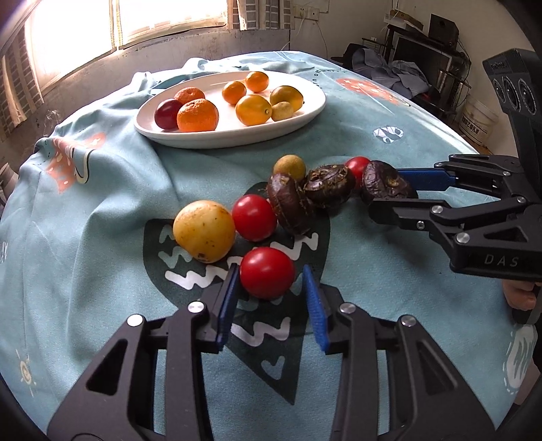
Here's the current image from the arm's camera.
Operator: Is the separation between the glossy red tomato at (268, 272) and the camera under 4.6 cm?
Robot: no
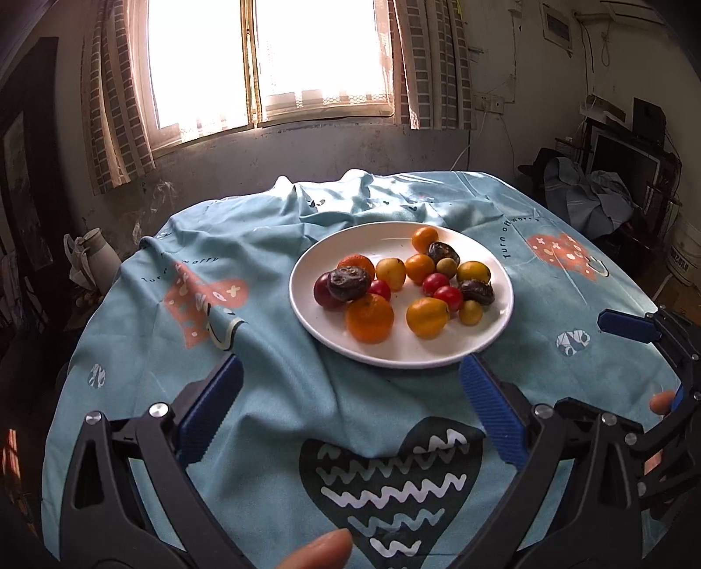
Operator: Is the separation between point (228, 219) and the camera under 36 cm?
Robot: no
